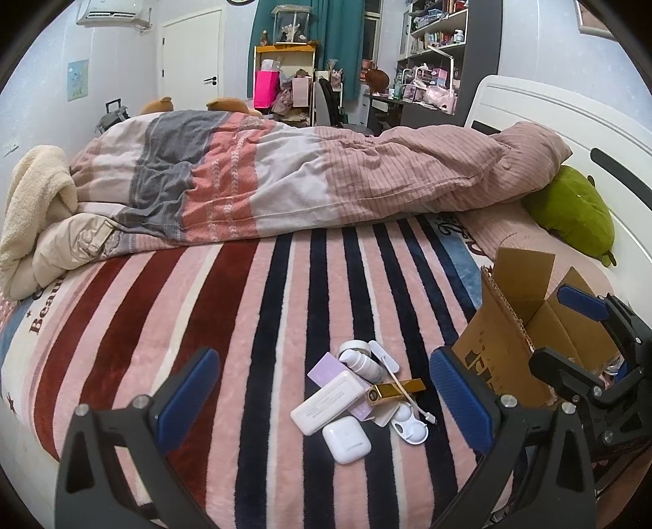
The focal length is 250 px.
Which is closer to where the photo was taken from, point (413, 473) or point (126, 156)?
Point (413, 473) is in front.

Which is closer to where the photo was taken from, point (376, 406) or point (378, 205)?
Point (376, 406) is in front.

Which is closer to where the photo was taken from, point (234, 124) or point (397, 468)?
Point (397, 468) is in front.

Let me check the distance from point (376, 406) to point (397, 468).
I get 8.1 centimeters.

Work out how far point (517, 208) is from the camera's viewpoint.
That's 54.5 centimeters.

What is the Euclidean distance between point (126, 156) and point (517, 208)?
Best guess: 105.3 centimeters.

